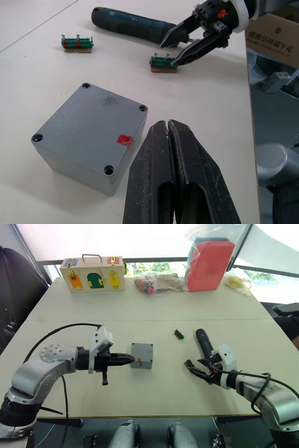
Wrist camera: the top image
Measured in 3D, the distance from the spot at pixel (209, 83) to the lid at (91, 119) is 21.3 cm.
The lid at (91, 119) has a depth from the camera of 16.3 cm.
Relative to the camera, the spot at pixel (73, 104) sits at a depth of 16.8 cm.
